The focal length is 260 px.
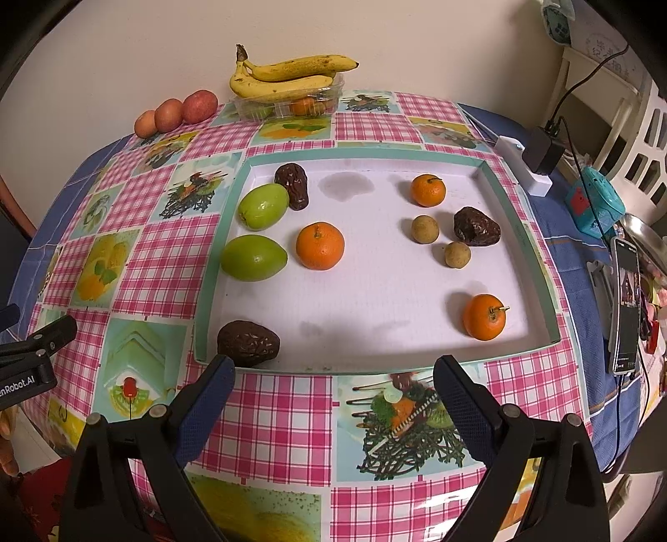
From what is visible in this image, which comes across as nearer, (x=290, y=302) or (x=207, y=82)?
(x=290, y=302)

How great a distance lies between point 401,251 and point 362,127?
22.5 cm

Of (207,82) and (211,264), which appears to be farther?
(207,82)

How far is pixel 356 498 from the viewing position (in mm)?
129

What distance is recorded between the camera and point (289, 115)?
354mm

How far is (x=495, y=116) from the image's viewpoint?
399 mm

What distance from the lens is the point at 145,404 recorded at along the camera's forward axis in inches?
6.38

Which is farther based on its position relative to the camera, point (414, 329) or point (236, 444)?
point (414, 329)

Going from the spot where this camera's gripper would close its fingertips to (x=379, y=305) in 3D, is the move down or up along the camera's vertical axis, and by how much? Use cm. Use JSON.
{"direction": "up", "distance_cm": 2.1}

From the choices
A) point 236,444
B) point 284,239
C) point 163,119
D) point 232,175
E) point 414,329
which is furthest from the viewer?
point 163,119

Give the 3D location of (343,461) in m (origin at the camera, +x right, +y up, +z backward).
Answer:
(0.008, -0.120, -0.145)

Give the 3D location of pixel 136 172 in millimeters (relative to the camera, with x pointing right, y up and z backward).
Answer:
(-350, 204, -325)

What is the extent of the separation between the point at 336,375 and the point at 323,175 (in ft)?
0.706

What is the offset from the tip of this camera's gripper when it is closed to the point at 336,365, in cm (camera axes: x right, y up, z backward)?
(0.2, -2.1, -5.1)

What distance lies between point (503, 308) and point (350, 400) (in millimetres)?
133

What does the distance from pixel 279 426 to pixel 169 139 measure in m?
0.539

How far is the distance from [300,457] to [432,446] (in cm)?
9.3

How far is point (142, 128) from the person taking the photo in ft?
1.227

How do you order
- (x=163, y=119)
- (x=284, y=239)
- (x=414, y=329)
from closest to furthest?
(x=414, y=329), (x=284, y=239), (x=163, y=119)

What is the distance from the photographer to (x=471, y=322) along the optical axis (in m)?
0.171

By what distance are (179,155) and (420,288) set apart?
409 mm

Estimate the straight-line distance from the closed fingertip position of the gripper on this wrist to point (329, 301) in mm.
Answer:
78

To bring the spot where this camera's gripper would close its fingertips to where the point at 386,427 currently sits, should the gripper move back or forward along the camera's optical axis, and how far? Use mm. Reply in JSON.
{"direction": "forward", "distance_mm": 28}

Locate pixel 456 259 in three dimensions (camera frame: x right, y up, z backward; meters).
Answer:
(0.105, 0.023, -0.197)

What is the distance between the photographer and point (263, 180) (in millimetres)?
276

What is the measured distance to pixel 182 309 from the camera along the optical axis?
8.13 inches

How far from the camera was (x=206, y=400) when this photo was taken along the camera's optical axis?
7.6 centimetres
